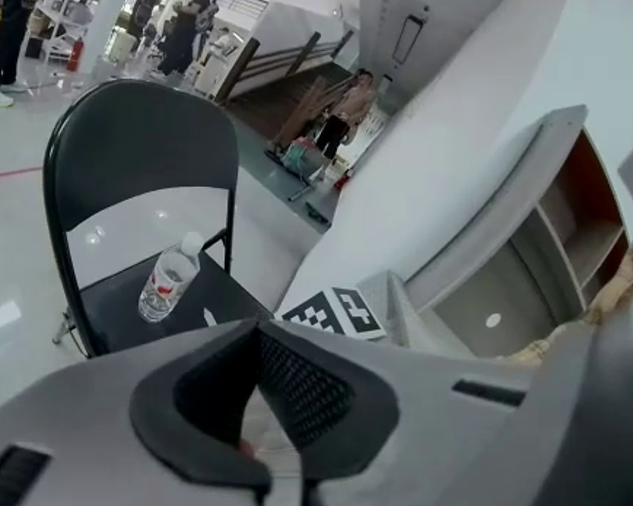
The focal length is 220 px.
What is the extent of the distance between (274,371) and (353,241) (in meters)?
0.938

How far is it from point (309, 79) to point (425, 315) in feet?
17.479

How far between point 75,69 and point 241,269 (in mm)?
3342

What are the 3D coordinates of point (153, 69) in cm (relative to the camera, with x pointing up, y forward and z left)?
(268.2, 191.6, 223.7)

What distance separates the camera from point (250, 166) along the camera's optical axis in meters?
1.962

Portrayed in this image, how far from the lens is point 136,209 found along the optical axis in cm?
101.5

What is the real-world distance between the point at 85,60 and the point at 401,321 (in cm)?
383.6

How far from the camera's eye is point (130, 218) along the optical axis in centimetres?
95.0

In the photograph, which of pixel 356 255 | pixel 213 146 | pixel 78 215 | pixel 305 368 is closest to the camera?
pixel 305 368

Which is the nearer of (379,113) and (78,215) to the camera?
(78,215)

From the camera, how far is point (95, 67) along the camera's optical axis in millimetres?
1213

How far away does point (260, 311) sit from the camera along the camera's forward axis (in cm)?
62.0

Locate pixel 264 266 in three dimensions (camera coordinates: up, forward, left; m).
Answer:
(-0.095, 1.487, 0.349)

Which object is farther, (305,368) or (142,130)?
(142,130)

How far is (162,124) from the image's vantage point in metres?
0.253

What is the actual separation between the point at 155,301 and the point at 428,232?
63.0 cm

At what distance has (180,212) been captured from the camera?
1.261m

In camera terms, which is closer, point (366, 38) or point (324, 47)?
point (366, 38)

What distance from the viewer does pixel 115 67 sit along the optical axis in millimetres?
1336

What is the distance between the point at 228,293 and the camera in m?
0.575

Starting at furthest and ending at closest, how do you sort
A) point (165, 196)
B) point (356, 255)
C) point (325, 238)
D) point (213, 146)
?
point (325, 238) → point (165, 196) → point (356, 255) → point (213, 146)

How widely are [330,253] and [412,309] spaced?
745 mm

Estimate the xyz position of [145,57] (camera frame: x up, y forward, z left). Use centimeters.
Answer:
(279.9, 173.1, 230.3)
